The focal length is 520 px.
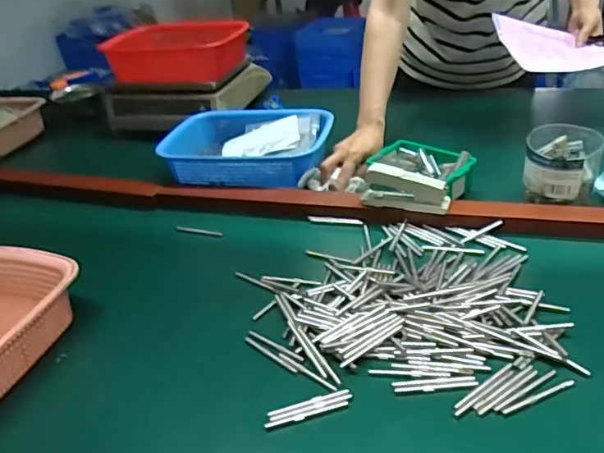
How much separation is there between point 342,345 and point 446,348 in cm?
10.6

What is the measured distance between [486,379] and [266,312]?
253mm

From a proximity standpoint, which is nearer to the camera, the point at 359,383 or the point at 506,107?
the point at 359,383

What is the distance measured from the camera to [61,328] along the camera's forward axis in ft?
1.973

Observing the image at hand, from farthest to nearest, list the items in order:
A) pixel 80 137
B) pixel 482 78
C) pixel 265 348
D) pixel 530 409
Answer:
pixel 80 137 > pixel 482 78 > pixel 265 348 > pixel 530 409

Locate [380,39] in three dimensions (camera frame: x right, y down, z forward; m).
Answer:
(0.137, -0.323, 0.909)

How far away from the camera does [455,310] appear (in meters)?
0.550

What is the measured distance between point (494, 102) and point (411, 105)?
0.199m

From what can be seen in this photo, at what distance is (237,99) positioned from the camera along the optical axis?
3.911 ft

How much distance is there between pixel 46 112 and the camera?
1230mm

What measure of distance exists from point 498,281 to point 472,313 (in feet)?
0.231

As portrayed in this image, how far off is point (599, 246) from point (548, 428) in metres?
0.329

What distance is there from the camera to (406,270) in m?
0.649

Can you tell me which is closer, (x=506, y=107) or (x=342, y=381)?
(x=342, y=381)

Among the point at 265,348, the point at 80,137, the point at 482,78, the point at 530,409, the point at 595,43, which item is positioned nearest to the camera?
the point at 530,409

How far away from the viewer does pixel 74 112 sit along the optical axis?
4.217 ft

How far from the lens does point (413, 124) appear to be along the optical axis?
4.178ft

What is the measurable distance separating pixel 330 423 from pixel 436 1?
35.87 inches

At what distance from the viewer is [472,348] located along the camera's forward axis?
51.5 centimetres

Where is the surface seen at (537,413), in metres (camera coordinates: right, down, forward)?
(0.210, 0.166, 0.447)

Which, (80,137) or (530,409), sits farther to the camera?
(80,137)

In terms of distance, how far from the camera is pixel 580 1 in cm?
105.3

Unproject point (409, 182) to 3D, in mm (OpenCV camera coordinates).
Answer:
(151, -61, 718)
